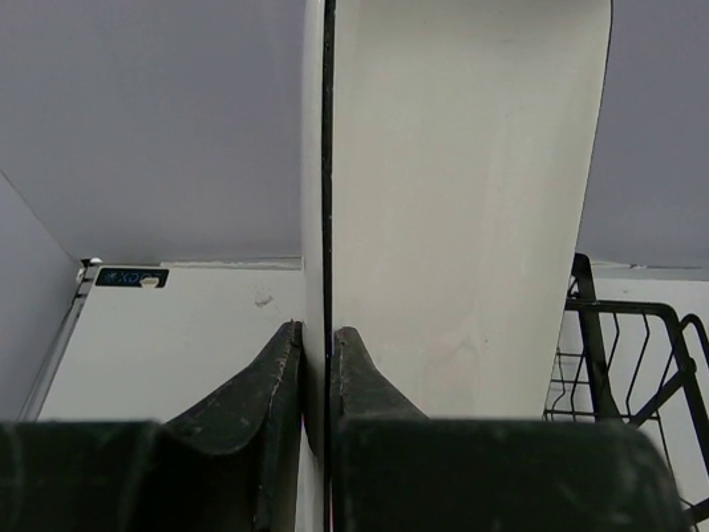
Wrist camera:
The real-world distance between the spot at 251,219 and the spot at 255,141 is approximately 14.2 cm.
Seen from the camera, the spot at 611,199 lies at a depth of 68.0 cm.
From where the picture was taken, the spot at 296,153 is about 64.7 cm away.
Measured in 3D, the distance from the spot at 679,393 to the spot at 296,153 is 55.6 cm.
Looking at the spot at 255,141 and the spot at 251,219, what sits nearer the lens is the spot at 255,141.
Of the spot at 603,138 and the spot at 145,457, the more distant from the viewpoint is the spot at 603,138.
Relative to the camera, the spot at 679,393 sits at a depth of 64.1 cm.
